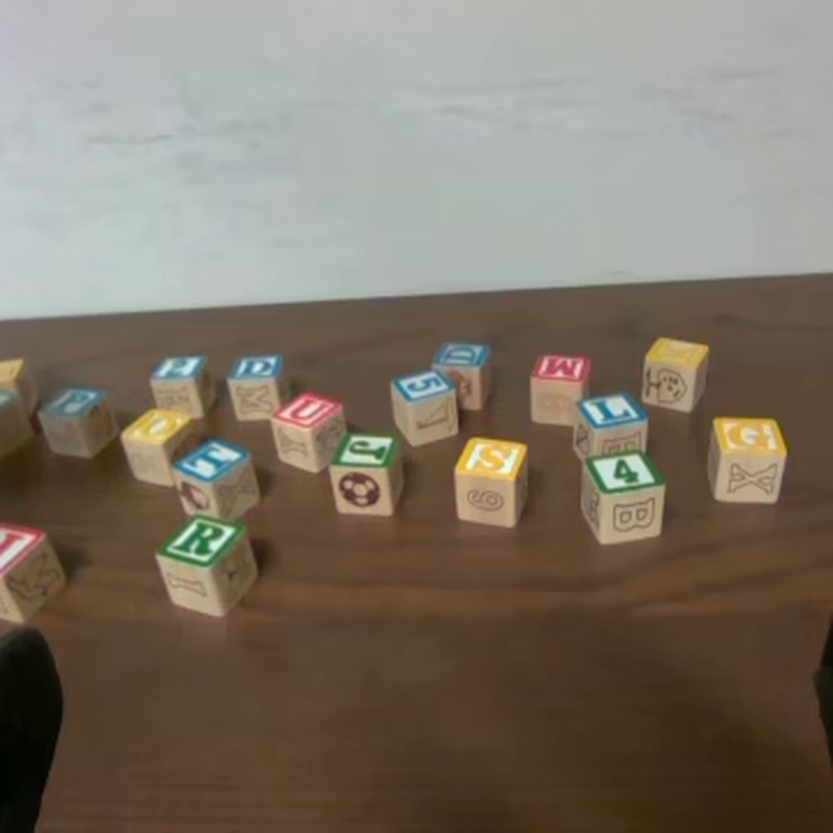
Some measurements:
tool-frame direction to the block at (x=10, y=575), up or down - down
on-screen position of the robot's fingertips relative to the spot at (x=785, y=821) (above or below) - above
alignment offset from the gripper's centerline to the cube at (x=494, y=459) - right: 0.032 metres, down: 0.100 metres
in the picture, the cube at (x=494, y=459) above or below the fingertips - above
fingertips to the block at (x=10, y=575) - 0.297 metres
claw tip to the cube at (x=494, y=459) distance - 0.270 metres
